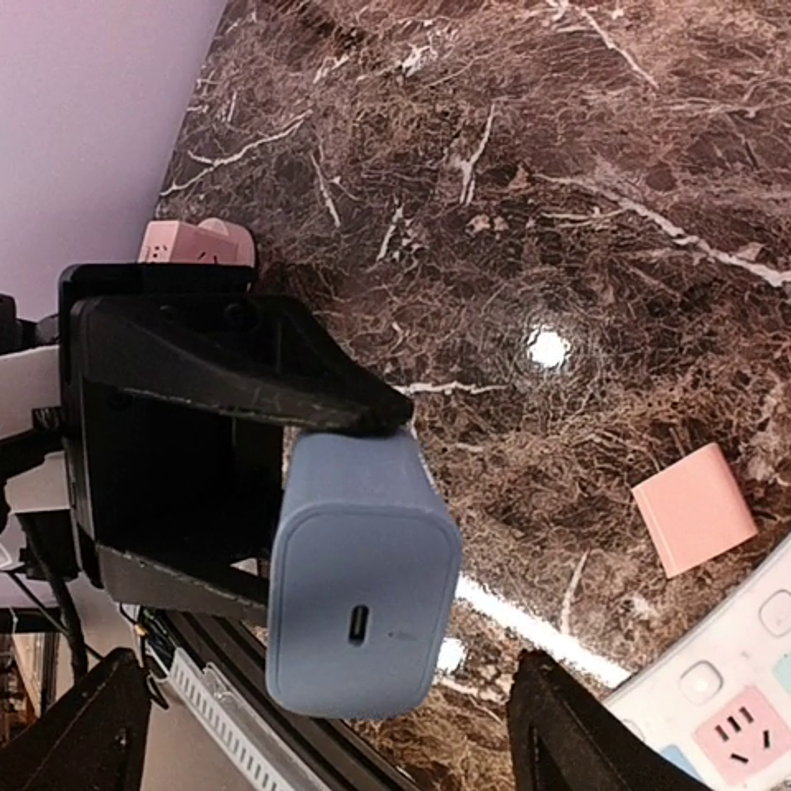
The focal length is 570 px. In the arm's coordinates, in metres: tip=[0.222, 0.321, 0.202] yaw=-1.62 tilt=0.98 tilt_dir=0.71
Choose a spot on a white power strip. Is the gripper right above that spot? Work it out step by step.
White power strip: pixel (767, 683)
Going straight down, the gripper lands at: (330, 684)
Error right in the picture ≈ 0.066 m
Error up in the picture ≈ -0.045 m
Picture right, in the arm's axes = (cos(yaw), sin(yaw)) = (cos(-1.62), sin(-1.62)) = (-0.049, -0.999)
Picture up, in the arm's axes = (-sin(yaw), cos(yaw)) = (0.999, -0.049)
Move = error right × picture right + error up × picture up = 0.066 × (-0.049, -0.999) + (-0.045) × (0.999, -0.049) = (-0.048, -0.064) m
Goal = tip + move = (0.222, 0.321) + (-0.048, -0.064) = (0.174, 0.257) m
Distance to move = √((-0.048)² + (-0.064)²) = 0.080 m
Lined up (within 0.02 m)? 0.080 ≥ 0.02, so no
